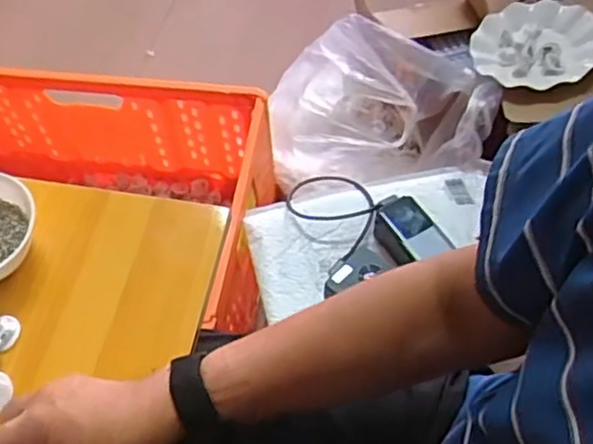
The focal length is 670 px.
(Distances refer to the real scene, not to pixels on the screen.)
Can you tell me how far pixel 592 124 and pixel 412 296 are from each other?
0.15 meters

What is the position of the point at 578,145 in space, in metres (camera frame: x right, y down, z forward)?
(0.153, -0.041, 0.379)

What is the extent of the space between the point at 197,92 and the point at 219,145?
0.406 feet

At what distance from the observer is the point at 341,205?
0.85 meters

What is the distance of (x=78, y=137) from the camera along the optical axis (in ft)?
3.69

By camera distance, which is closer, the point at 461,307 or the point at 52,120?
the point at 461,307

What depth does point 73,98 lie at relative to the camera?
40.36 inches

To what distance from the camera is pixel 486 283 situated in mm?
405

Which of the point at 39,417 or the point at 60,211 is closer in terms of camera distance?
the point at 39,417

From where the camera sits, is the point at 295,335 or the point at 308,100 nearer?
the point at 295,335

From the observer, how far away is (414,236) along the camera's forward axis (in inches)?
31.68

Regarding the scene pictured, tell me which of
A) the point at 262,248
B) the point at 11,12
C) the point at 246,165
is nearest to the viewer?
the point at 262,248

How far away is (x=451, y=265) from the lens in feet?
1.51

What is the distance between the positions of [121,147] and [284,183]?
0.29m

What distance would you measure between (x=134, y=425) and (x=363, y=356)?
0.16 metres

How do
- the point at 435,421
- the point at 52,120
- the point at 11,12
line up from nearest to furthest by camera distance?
the point at 435,421, the point at 52,120, the point at 11,12

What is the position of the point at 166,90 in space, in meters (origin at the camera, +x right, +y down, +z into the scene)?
(-0.190, -0.193, 0.982)

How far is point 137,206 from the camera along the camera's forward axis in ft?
2.06

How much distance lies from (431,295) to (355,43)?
58.9 centimetres

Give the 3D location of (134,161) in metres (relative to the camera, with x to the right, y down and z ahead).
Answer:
(-0.284, -0.105, 1.166)

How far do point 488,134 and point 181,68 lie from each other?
1159mm

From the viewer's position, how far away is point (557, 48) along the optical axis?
0.96 m

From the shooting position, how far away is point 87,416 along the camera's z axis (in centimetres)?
45.5
